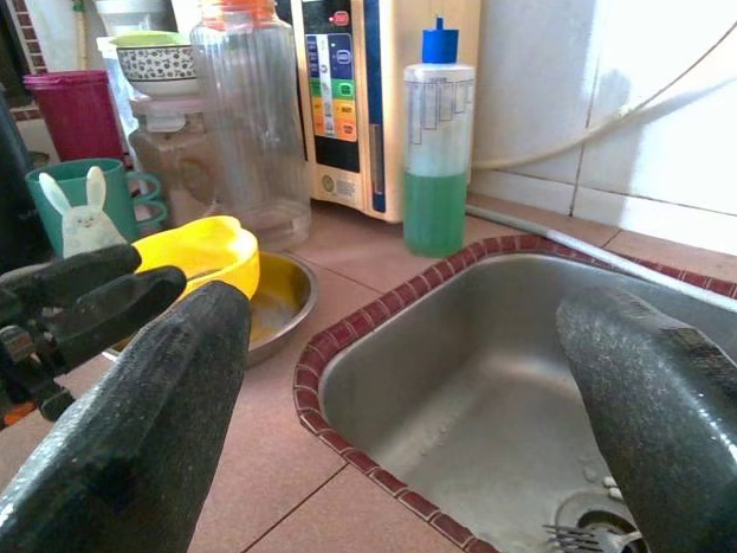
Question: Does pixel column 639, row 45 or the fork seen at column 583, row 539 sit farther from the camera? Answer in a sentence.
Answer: Between pixel column 639, row 45 and the fork seen at column 583, row 539, the more distant from the lens is pixel column 639, row 45.

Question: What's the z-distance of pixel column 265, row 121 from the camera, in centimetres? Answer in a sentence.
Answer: Looking through the camera, pixel column 265, row 121 is about 43.6 cm away.

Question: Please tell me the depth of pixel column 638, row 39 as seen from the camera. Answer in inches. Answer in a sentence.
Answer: Seen from the camera, pixel column 638, row 39 lies at a depth of 17.2 in.

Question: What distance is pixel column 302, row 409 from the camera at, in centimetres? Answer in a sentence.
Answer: From where the picture was taken, pixel column 302, row 409 is about 29.2 cm away.

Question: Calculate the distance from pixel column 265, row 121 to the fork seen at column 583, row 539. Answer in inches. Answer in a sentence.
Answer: Going straight from pixel column 265, row 121 to the fork seen at column 583, row 539 covers 17.3 in.

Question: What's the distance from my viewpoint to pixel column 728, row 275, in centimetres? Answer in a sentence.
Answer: The z-distance from the camera to pixel column 728, row 275 is 41.4 cm.

